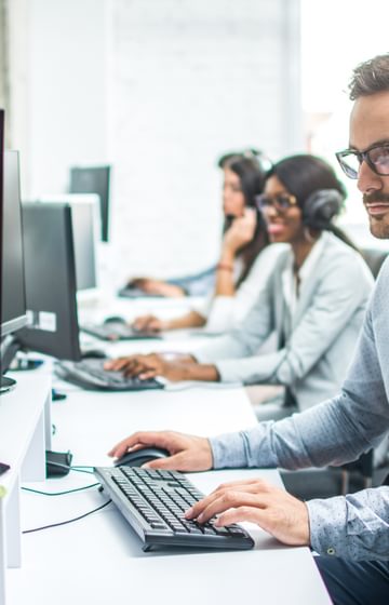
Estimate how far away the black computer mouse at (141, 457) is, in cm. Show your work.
Edges: (115, 464), (166, 450)
Actual size: about 8.6 cm
Size in the image = sqrt((166 - 115)^2 + (464 - 450)^2) = 53 px
Focal length: about 840 px
Depth = focal length * actual size / size in the image = 840 * 8.6 / 53 = 136.3 cm
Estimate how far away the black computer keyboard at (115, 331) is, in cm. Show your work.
Edges: (80, 327), (160, 336)
Actual size: about 26.2 cm
Size in the image = sqrt((160 - 80)^2 + (336 - 327)^2) = 81 px
Depth = focal length * actual size / size in the image = 840 * 26.2 / 81 = 271.7 cm
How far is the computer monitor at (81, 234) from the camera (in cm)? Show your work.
Edges: (57, 194), (95, 287)
Actual size: about 31.7 cm
Size in the image = sqrt((95 - 57)^2 + (287 - 194)^2) = 100 px
Depth = focal length * actual size / size in the image = 840 * 31.7 / 100 = 266.3 cm
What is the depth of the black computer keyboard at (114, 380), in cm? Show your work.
Edges: (55, 373), (162, 383)
Actual size: about 25.1 cm
Size in the image = sqrt((162 - 55)^2 + (383 - 373)^2) = 107 px
Depth = focal length * actual size / size in the image = 840 * 25.1 / 107 = 197.0 cm
